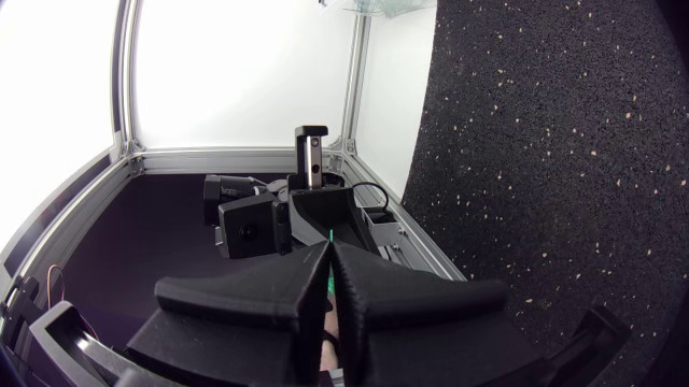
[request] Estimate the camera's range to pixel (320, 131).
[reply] Approximately 179 millimeters.
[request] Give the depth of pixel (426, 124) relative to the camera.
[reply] Somewhere near 411 millimeters.
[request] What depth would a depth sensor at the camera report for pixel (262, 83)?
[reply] About 683 millimeters from the camera.
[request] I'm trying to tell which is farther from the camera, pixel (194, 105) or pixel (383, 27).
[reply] The farther one is pixel (194, 105).
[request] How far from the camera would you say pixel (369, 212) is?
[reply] The depth is 495 millimeters.
